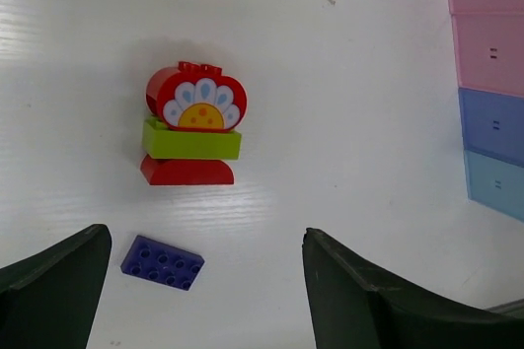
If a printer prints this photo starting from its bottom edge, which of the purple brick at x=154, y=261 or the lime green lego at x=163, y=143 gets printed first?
the purple brick

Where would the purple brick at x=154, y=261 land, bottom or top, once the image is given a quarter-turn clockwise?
top

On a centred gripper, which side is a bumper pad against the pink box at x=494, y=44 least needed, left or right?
left

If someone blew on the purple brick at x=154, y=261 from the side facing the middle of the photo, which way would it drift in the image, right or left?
left

